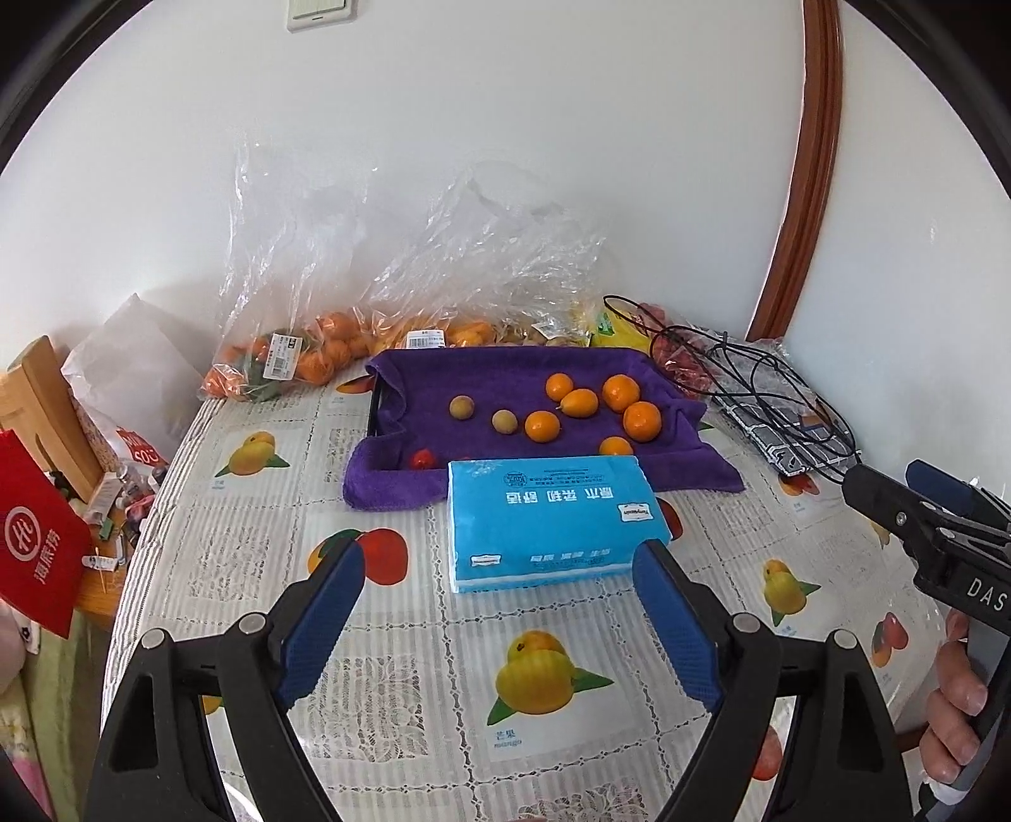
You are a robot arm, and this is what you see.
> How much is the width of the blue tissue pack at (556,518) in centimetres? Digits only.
9.3
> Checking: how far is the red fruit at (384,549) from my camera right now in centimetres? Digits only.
29.4
